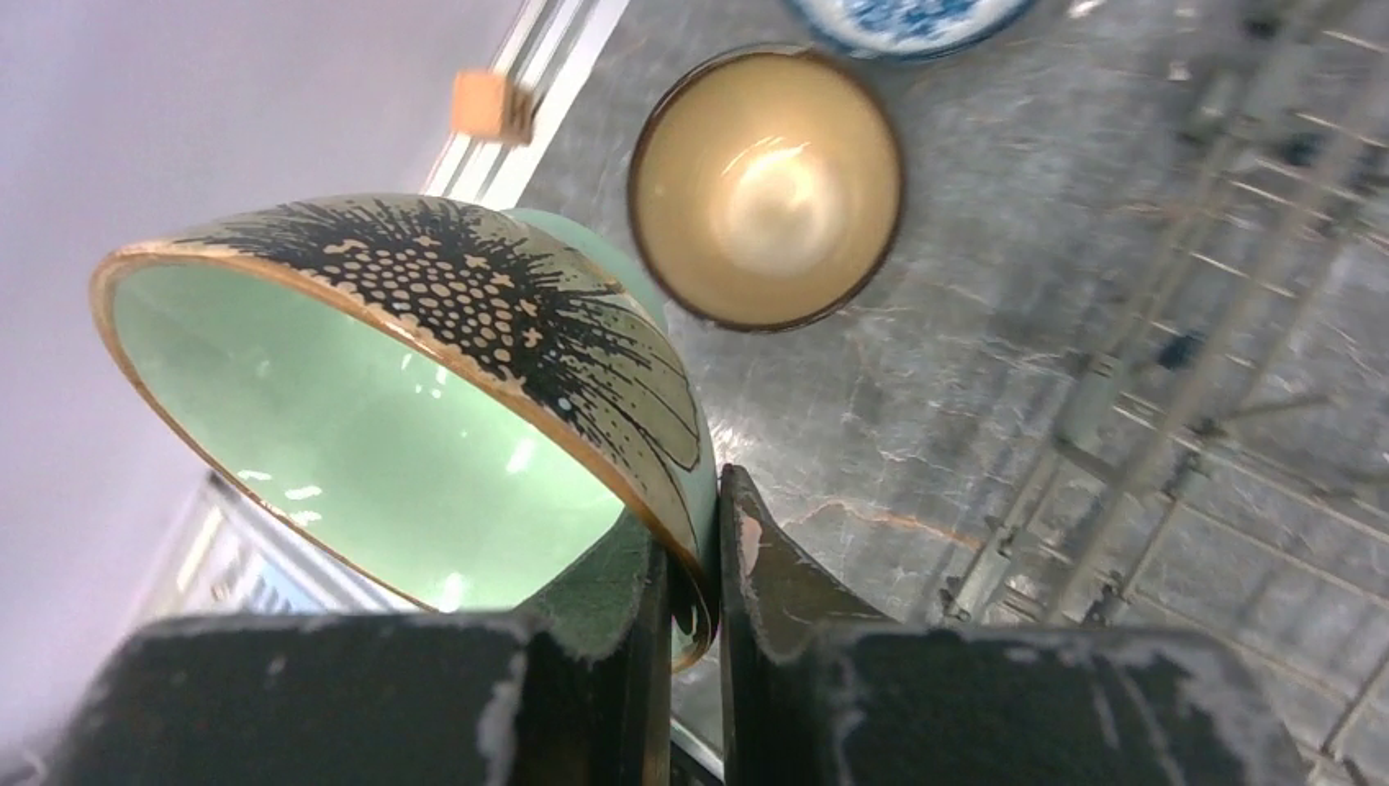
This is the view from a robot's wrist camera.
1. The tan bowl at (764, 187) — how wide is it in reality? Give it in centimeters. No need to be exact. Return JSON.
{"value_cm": 11}
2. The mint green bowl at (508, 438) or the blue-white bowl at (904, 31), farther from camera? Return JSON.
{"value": "blue-white bowl"}
